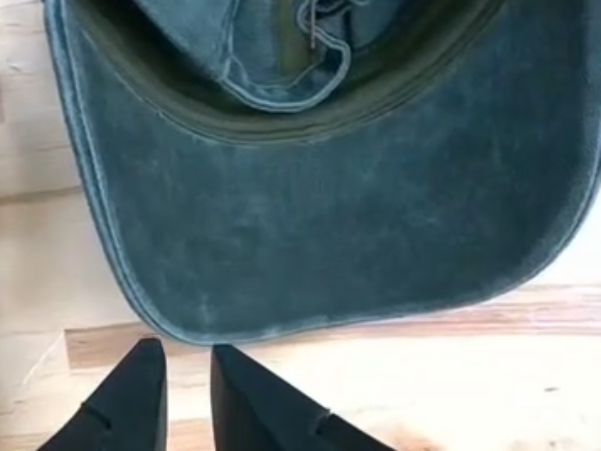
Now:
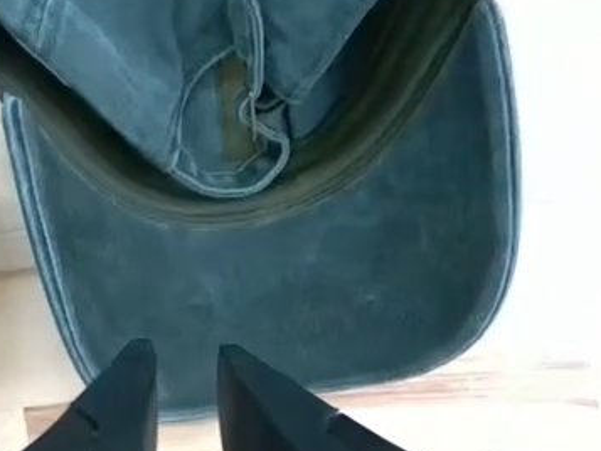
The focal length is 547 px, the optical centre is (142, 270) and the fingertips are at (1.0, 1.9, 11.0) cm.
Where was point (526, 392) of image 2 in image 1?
[593, 325]
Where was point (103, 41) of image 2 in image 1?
out of view
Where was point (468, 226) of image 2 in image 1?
[549, 142]
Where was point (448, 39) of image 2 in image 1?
out of view
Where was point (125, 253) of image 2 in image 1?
[171, 169]
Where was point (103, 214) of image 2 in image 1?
[149, 127]
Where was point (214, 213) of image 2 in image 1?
[265, 129]
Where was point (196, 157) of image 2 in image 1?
[247, 67]
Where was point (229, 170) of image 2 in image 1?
[282, 84]
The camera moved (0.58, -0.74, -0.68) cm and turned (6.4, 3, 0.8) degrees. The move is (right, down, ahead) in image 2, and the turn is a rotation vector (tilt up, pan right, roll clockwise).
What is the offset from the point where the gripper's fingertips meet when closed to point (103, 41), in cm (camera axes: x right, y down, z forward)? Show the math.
In image 1: out of view, so can't triangulate
Depth by eye ≈ 18.4 cm
Right of the camera = (x - centre x) × depth / focal length = (103 - 142) × 18.4 / 547 = -1.3 cm
Down from the camera = (y - centre y) × depth / focal length = (41 - 270) × 18.4 / 547 = -7.7 cm
Offset = (right, down, depth) - fingertips = (-1.3, -7.7, 18.4) - (1.0, 1.9, 11.0) = (-2.3, -9.6, 7.4) cm
Would the fingertips close on that exact spot? no
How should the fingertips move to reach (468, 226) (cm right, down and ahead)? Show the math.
In image 1: (549, 142)
Lens distortion: small
Without the rotation = (549, 142) rotated by (-6.4, -3, -0.8) degrees = (498, 203)
Shift in x = 498 - 468 = 30 px
Pixels from centre = 498 - 142 = 356 px
Depth = (focal length × move right - pixels from centre × move ahead) / shift = (547 × 0.58 - 356 × (-0.68)) / 30 = (317.26 - (-242.08)) / 30 = 559.34 / 30 = 18.6 cm
Right of the camera = (x - centre x) × depth / focal length = (468 - 142) × 18.6 / 547 = 11.1 cm
Down from the camera = (y - centre y) × depth / focal length = (226 - 270) × 18.6 / 547 = -1.5 cm
Offset = (right, down, depth) - fingertips = (11.1, -1.5, 18.6) - (1.0, 1.9, 11.0) = (10.1, -3.4, 7.6) cm
Would the fingertips close on that exact spot? no
